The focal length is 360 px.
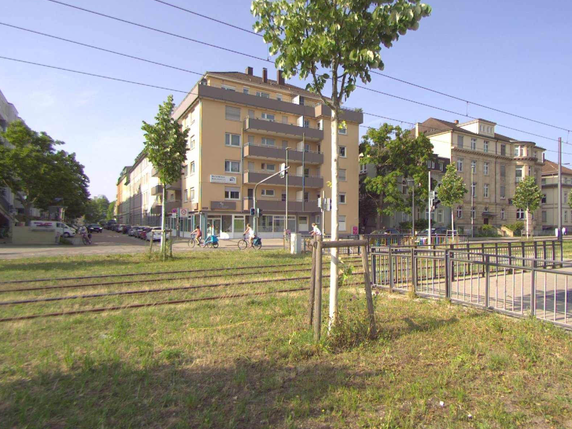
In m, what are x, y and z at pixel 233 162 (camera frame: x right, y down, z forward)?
(-5.62, -5.44, 39.10)

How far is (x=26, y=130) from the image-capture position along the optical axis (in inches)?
1152

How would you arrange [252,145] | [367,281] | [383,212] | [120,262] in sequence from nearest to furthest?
[367,281], [120,262], [252,145], [383,212]

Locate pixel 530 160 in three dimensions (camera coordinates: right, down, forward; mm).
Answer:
(45143, -9568, 64659)

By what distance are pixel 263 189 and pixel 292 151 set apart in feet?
17.5

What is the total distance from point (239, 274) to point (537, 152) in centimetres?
7925

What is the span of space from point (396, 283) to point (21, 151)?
29953 millimetres

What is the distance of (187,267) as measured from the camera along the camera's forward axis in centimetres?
1198

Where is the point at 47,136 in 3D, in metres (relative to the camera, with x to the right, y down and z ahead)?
(-19.73, -6.21, 30.41)

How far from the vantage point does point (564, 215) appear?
74.7m

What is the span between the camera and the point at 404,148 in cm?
4496

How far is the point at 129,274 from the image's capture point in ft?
34.6

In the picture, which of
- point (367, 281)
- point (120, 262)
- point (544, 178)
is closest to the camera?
point (367, 281)

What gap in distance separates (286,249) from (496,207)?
5776 cm

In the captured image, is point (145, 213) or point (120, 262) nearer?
point (120, 262)

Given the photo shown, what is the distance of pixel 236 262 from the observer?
13384 millimetres

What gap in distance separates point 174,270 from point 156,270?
0.55 m

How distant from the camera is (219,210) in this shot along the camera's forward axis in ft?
128

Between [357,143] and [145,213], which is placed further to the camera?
[145,213]

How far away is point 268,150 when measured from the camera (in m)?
39.1

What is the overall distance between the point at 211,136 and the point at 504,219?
54.8 metres

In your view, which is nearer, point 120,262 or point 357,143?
point 120,262

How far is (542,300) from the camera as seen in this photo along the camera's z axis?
6.43m
